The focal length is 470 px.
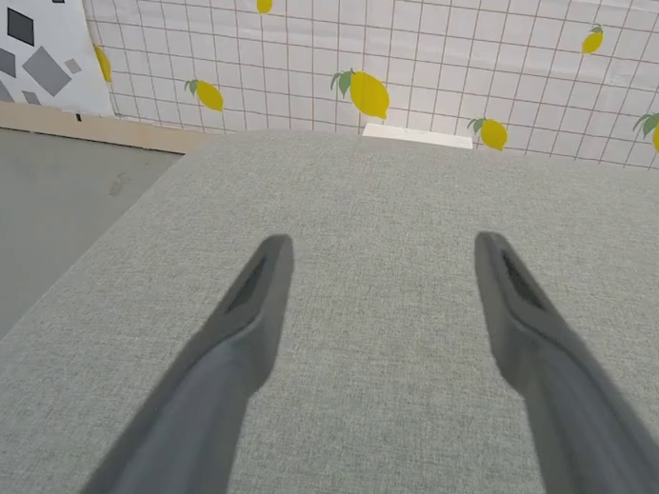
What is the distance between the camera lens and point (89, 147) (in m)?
1.073

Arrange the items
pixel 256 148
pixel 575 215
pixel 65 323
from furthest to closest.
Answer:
pixel 256 148
pixel 575 215
pixel 65 323

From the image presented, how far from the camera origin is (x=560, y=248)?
11.24 inches

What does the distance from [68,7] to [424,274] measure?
3.106ft

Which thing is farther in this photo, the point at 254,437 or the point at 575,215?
the point at 575,215

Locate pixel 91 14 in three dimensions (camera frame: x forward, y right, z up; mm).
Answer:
(882, -451, 442)

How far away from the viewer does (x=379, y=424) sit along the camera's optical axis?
0.201m

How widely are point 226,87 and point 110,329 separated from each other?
76.1cm

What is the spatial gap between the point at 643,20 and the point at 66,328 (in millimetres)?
870

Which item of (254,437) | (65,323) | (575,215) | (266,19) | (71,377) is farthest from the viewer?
(266,19)

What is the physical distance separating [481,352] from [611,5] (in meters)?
0.734

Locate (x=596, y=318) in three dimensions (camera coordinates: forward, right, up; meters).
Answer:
(0.241, 0.143, -0.038)

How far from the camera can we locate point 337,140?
1.381ft

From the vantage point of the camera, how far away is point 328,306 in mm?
252

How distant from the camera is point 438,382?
0.704ft

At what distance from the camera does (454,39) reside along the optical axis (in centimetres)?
76.9

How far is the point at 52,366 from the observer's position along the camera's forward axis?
24.0 cm

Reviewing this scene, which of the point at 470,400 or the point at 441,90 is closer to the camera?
the point at 470,400

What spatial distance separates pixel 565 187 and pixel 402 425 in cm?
24.6

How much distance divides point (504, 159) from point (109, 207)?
29.55 inches

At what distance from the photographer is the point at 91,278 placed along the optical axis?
290mm

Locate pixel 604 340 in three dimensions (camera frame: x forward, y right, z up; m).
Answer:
(0.230, 0.140, -0.048)

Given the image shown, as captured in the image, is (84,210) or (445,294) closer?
(445,294)
